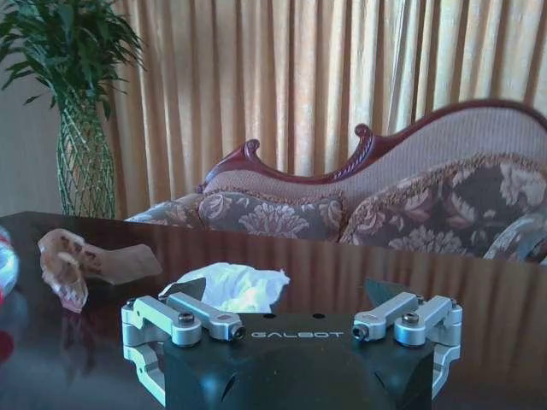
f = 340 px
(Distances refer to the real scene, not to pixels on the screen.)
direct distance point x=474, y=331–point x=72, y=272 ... 0.38 meters.
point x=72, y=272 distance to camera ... 0.32 meters.
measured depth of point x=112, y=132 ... 2.59 meters.
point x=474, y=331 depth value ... 0.29 meters.
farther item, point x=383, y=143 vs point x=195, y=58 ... Point x=195, y=58.
